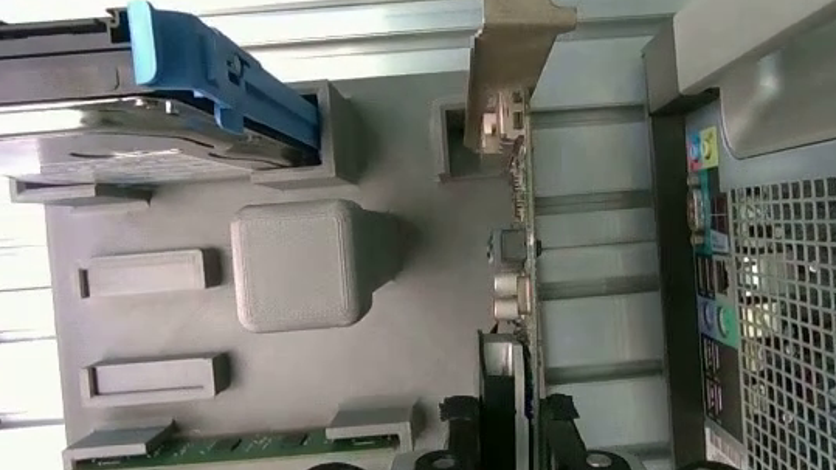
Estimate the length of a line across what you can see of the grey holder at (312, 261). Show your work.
Physical size ≈ 2.8 cm
Edge pixels: (312, 203), (322, 328)
Apparent size = √((322 - 312)² + (328 - 203)²) = 125 px
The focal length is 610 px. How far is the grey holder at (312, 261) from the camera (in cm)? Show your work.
Depth = focal length · physical size / apparent size = 610 · 2.8 / 125 = 13.7 cm
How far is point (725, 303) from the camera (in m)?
0.240
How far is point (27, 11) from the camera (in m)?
0.279
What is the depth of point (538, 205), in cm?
28.5
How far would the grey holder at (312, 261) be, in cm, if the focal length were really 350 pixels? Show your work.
Depth = focal length · physical size / apparent size = 350 · 2.8 / 125 = 7.8 cm
